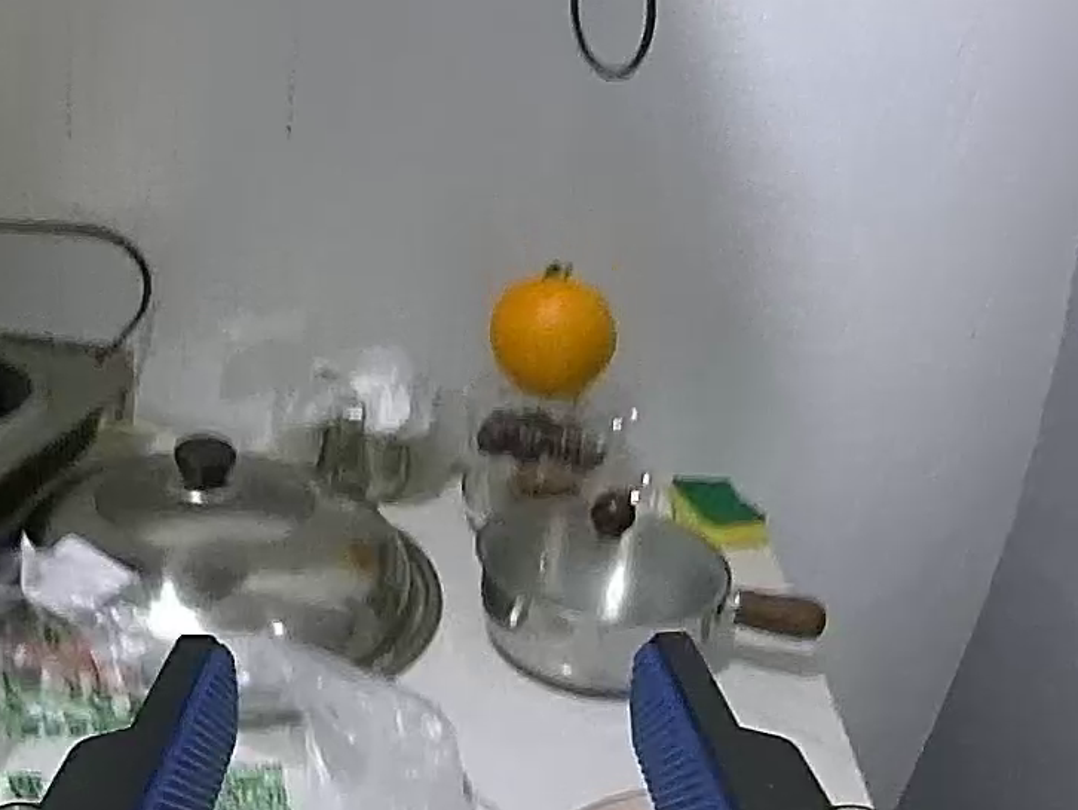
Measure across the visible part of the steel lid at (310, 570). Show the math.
Real size ~ 26.5 cm
Edge pixels: (75, 485), (439, 618)
Size in the image = sqrt((439 - 75)**2 + (618 - 485)**2) = 388 px
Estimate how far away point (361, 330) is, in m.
0.835
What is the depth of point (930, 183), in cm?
71.6
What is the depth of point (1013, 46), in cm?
66.3
